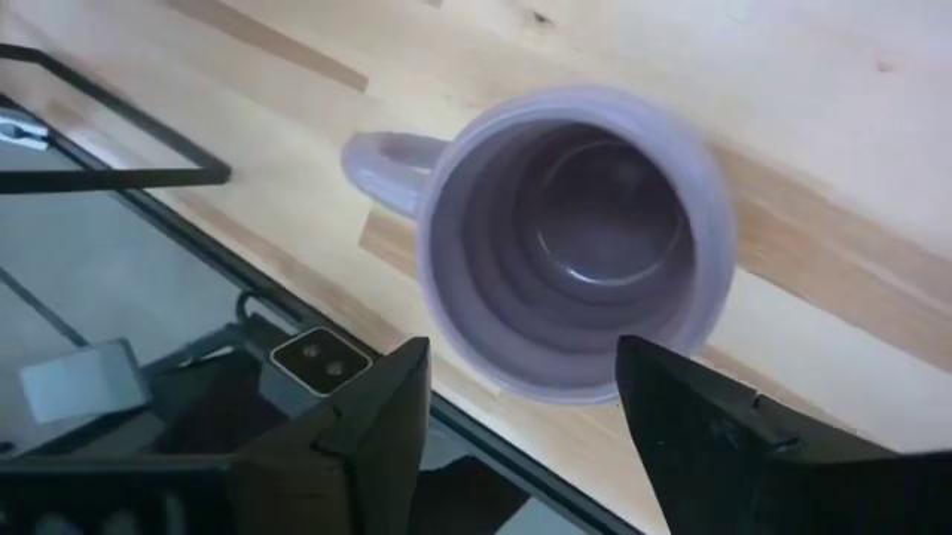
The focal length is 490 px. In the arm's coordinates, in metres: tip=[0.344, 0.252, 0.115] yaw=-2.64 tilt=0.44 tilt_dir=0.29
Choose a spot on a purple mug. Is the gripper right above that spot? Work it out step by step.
Purple mug: pixel (573, 237)
Going straight down, the gripper lands at: (612, 249)
Offset right in the picture ≈ -0.017 m
Offset up in the picture ≈ 0.005 m
Picture right, in the arm's axes = (cos(yaw), sin(yaw)) = (cos(-2.64), sin(-2.64)) = (-0.877, -0.481)
Picture up, in the arm's axes = (-sin(yaw), cos(yaw)) = (0.481, -0.877)
Move = offset right · picture right + offset up · picture up = -0.017 · (-0.877, -0.481) + 0.005 · (0.481, -0.877) = (0.017, 0.004) m
New position = tip + move = (0.344, 0.252) + (0.017, 0.004) = (0.361, 0.256) m
Length of the move = √(0.017² + 0.004²) = 0.017 m
Lined up (within 0.02 m)? 0.017 < 0.02, so yes
